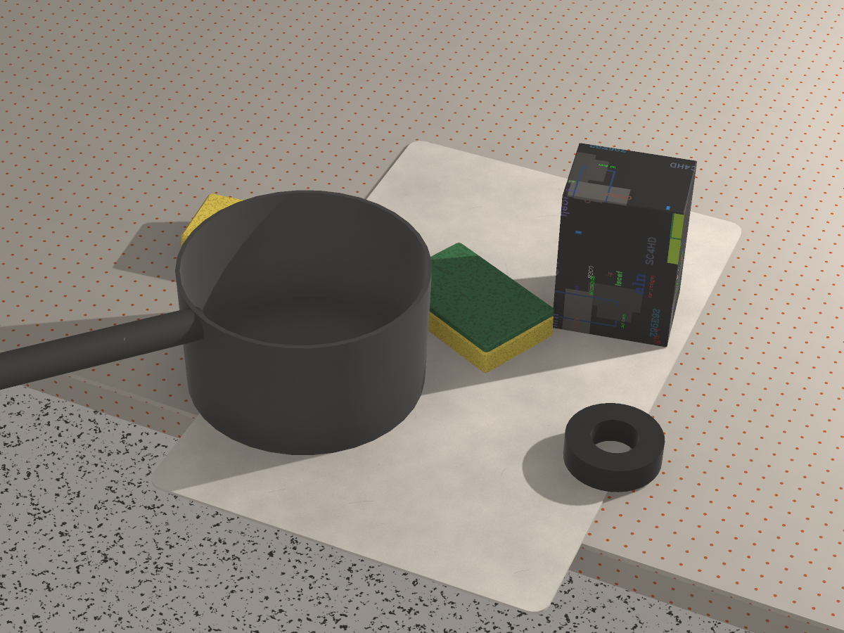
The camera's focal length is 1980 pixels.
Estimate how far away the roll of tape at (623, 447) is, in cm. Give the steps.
Actual size ≈ 6.4 cm
Edge pixels: (564, 443), (662, 451)
Apparent size = √((662 − 564)² + (451 − 443)²) = 98 px
Depth = focal length × actual size / apparent size = 1980 × 6.4 / 98 = 129.3 cm
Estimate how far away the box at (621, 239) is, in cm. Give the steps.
Actual size ≈ 13.3 cm
Edge pixels: (608, 337), (633, 151)
Apparent size = √((633 − 608)² + (337 − 151)²) = 188 px
Depth = focal length × actual size / apparent size = 1980 × 13.3 / 188 = 140.1 cm
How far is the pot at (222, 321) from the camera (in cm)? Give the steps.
Actual size ≈ 15.7 cm
Edge pixels: (201, 415), (251, 198)
Apparent size = √((251 − 201)² + (415 − 198)²) = 223 px
Depth = focal length × actual size / apparent size = 1980 × 15.7 / 223 = 139.4 cm
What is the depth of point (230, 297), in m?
1.40
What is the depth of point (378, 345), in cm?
126.8
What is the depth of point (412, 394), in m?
1.33
